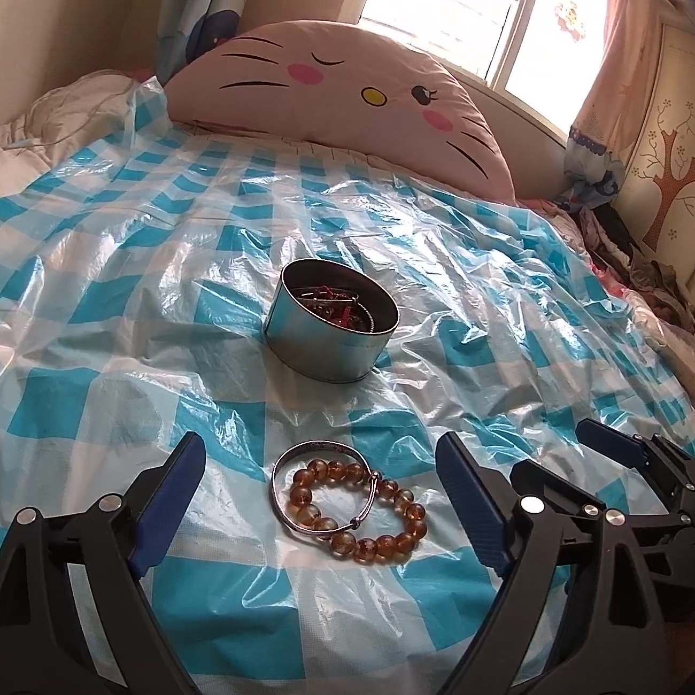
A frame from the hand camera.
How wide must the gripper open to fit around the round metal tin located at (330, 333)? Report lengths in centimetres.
9 centimetres.
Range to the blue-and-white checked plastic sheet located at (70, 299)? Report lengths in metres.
0.22 metres.
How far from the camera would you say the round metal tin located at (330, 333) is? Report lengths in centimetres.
22 centimetres.
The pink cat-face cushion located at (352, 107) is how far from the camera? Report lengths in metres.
0.71 metres.
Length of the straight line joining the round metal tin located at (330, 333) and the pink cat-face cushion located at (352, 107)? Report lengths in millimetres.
810 millimetres.
